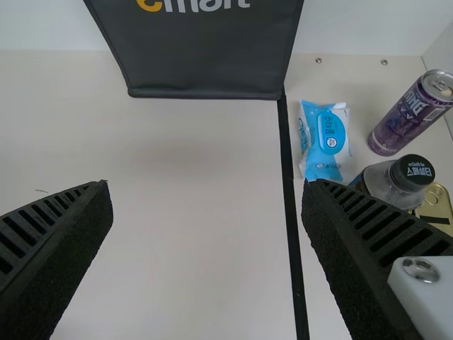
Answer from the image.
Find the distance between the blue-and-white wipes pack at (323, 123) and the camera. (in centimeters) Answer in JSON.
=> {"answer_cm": 44.6}
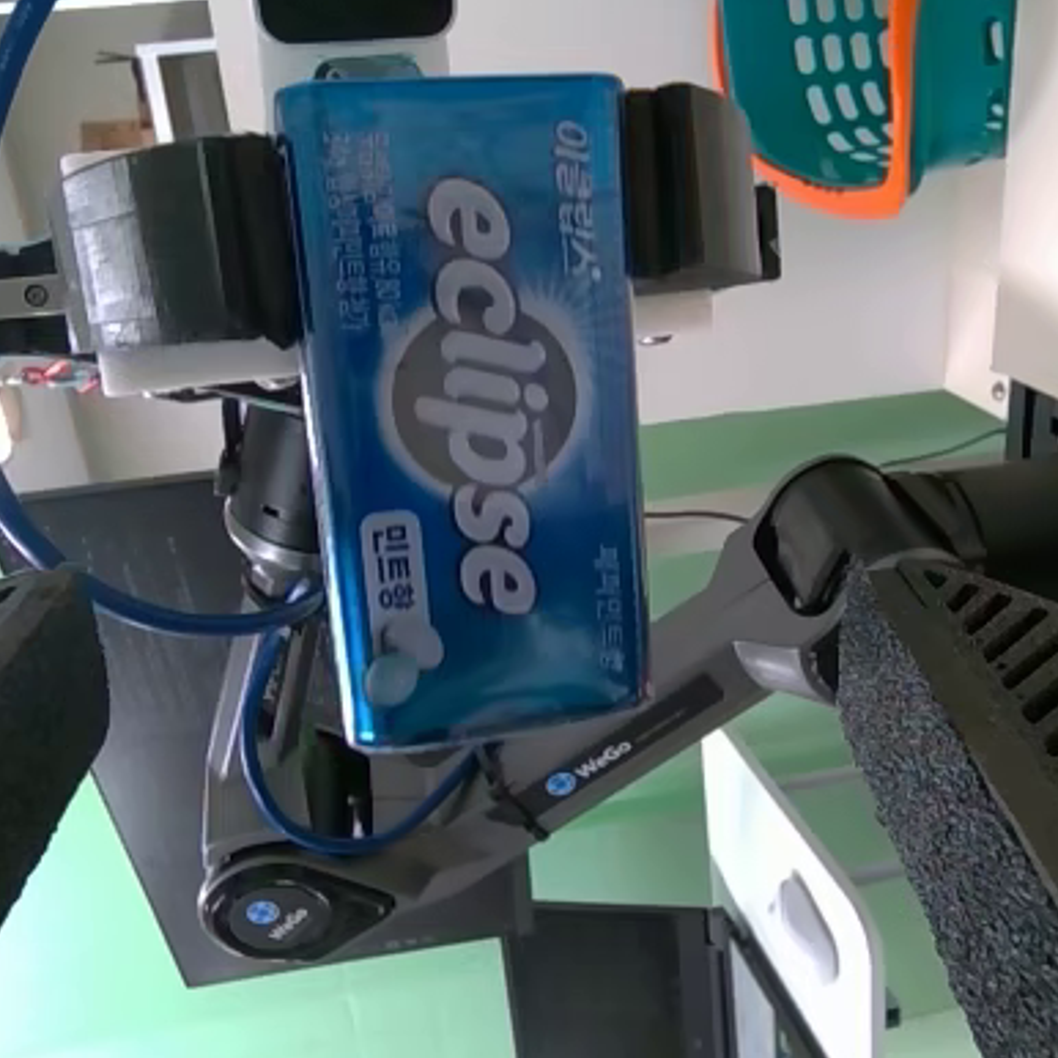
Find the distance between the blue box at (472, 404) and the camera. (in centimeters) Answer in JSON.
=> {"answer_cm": 12.4}
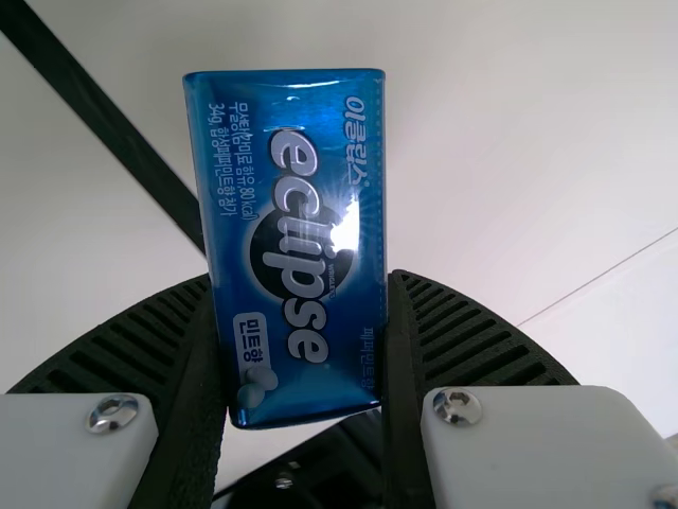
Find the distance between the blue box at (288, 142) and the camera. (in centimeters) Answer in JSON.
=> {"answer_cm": 7.8}
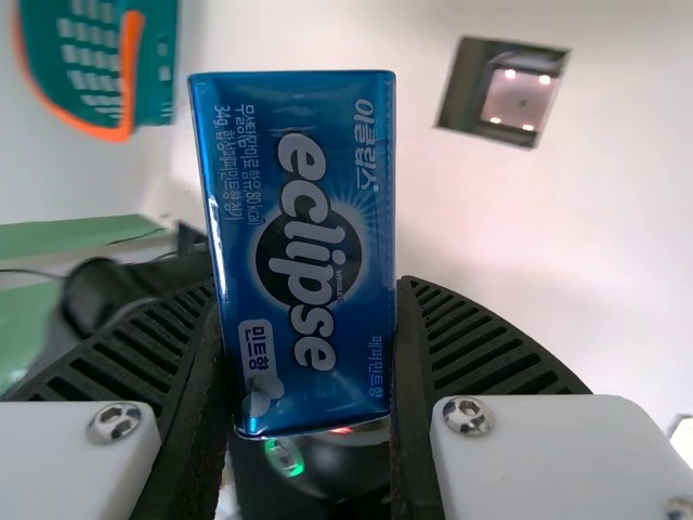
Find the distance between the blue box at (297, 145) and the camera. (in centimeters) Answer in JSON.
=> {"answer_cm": 7.8}
